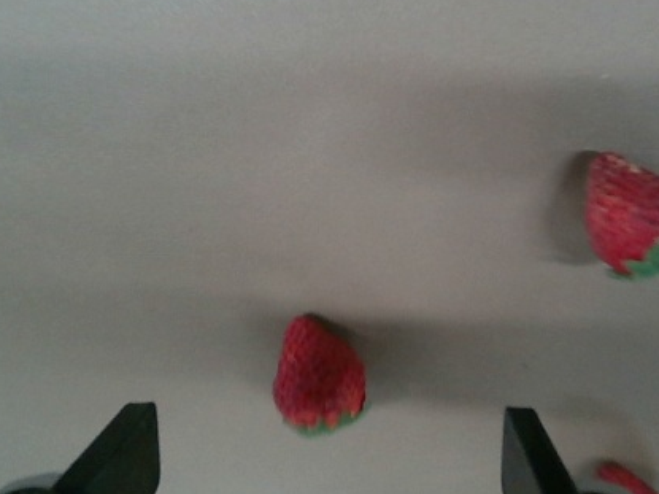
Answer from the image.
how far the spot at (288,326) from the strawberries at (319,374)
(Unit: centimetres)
2.4
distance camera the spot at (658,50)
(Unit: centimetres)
16.5
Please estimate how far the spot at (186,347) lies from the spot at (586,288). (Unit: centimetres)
14.3
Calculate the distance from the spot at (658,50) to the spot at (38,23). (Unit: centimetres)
19.1
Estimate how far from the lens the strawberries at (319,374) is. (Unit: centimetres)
20.7
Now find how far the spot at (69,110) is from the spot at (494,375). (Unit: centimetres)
17.0
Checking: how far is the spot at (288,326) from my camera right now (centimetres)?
22.3
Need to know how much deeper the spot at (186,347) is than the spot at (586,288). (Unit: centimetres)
3.7
